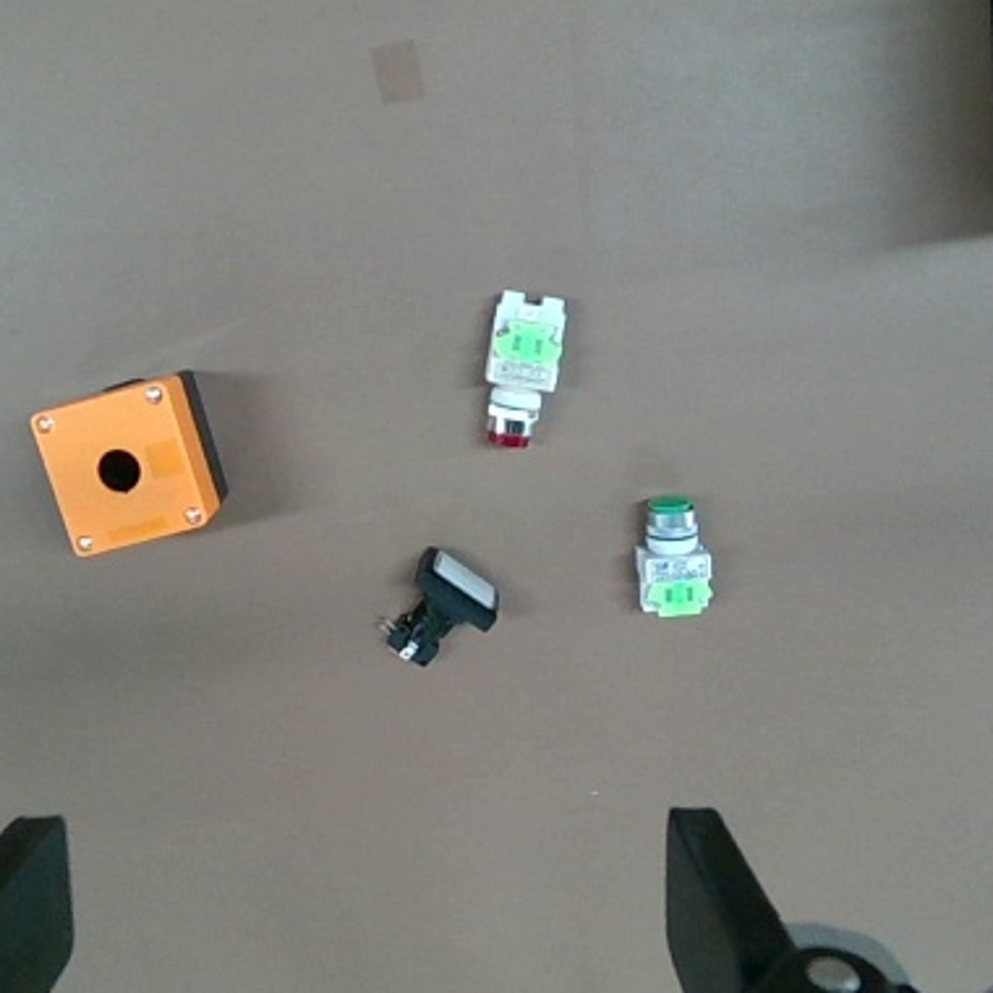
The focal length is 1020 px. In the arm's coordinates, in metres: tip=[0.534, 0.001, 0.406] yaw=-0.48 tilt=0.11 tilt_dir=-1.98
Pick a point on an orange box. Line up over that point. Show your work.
Orange box: pixel (131, 461)
Where the gripper would land: (415, 417)
Gap right in the picture ≈ -0.144 m
Gap up in the picture ≈ -0.010 m
Picture right, in the arm's axes = (cos(yaw), sin(yaw)) = (cos(-0.48), sin(-0.48)) = (0.887, -0.462)
Picture up, in the arm's axes = (-sin(yaw), cos(yaw)) = (0.462, 0.887)
Move = gap right · picture right + gap up · picture up = -0.144 · (0.887, -0.462) + (-0.010) · (0.462, 0.887) = (-0.132, 0.058) m
Target = tip + move = (0.534, 0.001) + (-0.132, 0.058) = (0.402, 0.059) m
Distance to move = √((-0.132)² + 0.058²) = 0.144 m
Lined up already (within 0.02 m)? 0.144 ≥ 0.02, so no
